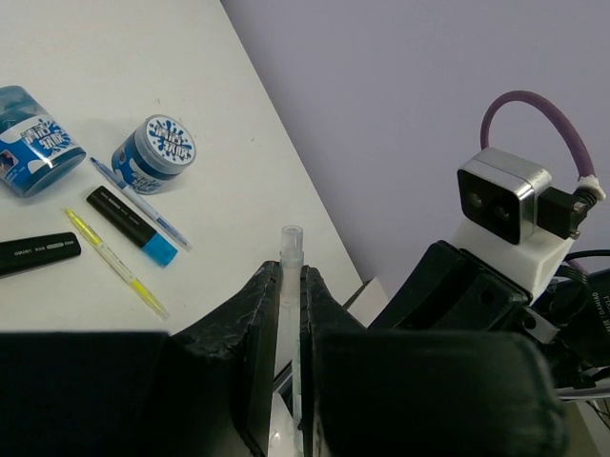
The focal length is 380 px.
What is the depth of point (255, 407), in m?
0.067
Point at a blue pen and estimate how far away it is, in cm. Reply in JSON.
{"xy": [128, 190], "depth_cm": 40.9}
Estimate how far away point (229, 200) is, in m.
0.540
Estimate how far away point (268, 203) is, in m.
0.611
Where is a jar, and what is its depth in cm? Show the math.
Pixel: (157, 151)
Edge pixels: (127, 182), (183, 126)
Apparent span = √((183 − 127)² + (182 − 126)²) = 79 px
Physical span ≈ 8.6 cm
Depth = focal length × physical span / apparent span = 380 × 8.6 / 79 = 41.4 cm
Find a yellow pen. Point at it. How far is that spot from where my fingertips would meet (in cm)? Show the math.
Where the fingertips would meet: at (289, 273), depth ≈ 14.9 cm
Yellow pen: at (88, 232), depth ≈ 35.8 cm
Forward = object depth − fingertip depth = 35.8 − 14.9 = 20.9 cm
Right of the fingertips ≈ -20.3 cm
Down from the fingertips ≈ -1.6 cm
Total distance = √(forward² + right² + down²) = √(20.9² + (-20.3)² + (-1.6)²) = 29.2 cm
